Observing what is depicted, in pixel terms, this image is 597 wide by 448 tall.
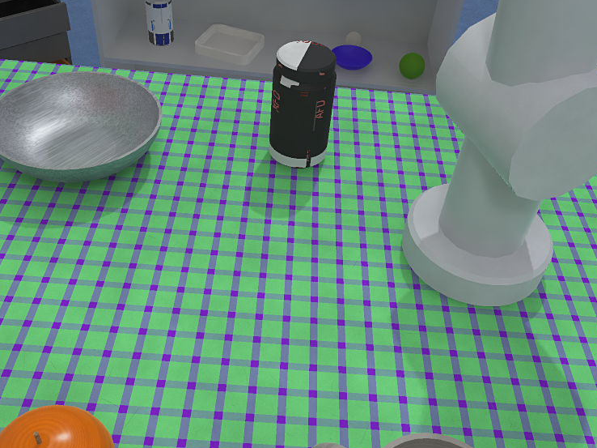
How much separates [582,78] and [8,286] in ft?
1.480

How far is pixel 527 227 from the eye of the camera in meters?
0.517

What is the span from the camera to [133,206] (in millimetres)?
586

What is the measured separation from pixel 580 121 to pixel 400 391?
226 mm

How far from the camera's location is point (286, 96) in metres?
0.584

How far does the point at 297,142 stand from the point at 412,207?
0.131 m

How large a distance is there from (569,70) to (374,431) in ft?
0.895

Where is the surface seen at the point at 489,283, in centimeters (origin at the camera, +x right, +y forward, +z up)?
(15.3, 50.9, -4.8)

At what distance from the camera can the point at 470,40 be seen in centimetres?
46.0

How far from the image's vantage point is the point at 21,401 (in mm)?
438

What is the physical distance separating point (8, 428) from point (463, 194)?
357mm

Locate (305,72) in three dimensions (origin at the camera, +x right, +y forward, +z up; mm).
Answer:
(6, 564, 135)

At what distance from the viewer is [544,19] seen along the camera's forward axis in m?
0.382

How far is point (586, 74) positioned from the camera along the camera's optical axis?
40.6cm

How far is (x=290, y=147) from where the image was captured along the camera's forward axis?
621mm

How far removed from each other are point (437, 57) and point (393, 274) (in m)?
1.211

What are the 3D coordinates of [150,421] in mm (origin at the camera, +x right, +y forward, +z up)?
(-101, 435, -136)

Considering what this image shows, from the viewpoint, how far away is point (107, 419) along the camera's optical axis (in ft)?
1.423
